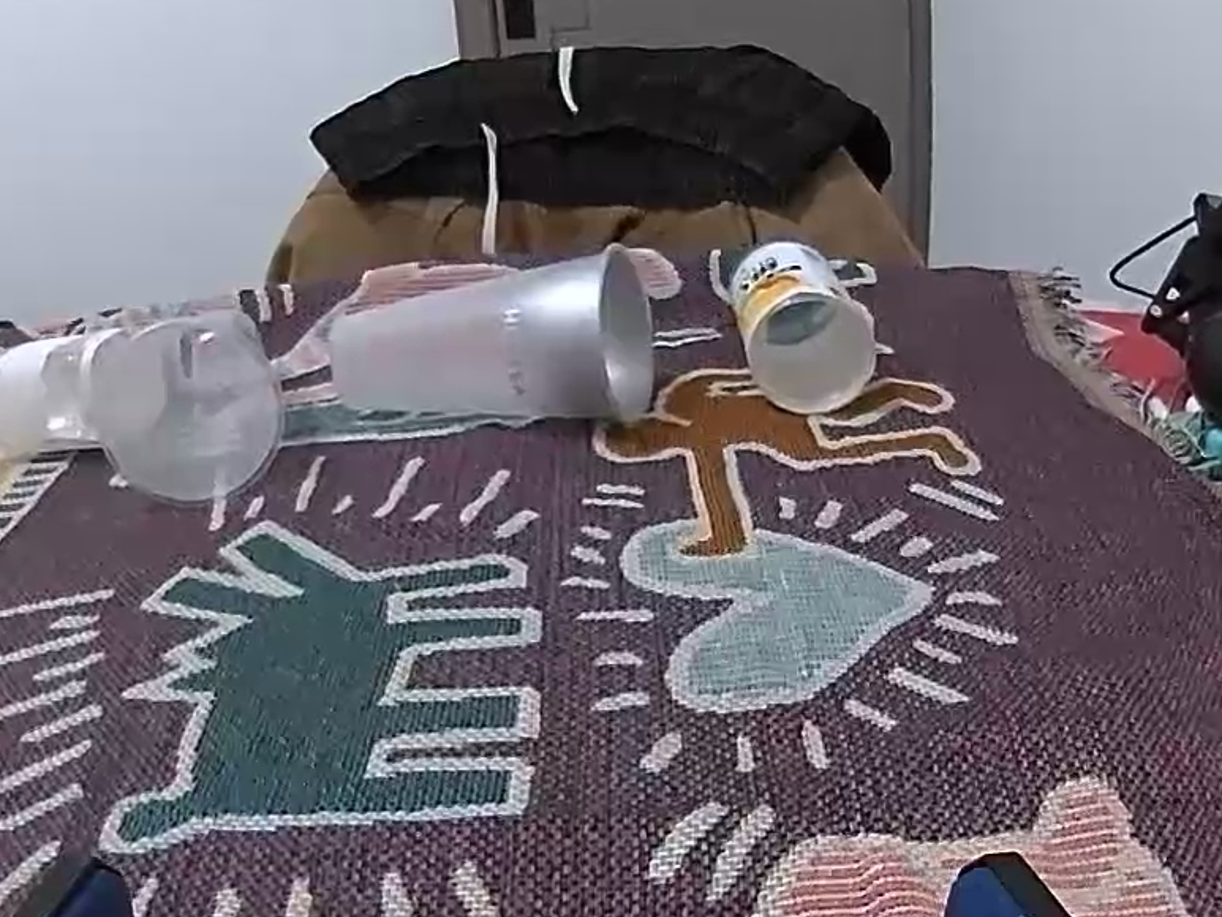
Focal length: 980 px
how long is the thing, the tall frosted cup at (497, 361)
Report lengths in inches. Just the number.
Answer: 6.5
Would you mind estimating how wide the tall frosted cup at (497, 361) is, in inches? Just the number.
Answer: 2.7
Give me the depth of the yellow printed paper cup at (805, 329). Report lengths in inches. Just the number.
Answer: 17.1
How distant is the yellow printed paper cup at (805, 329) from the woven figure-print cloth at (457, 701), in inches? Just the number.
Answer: 10.1
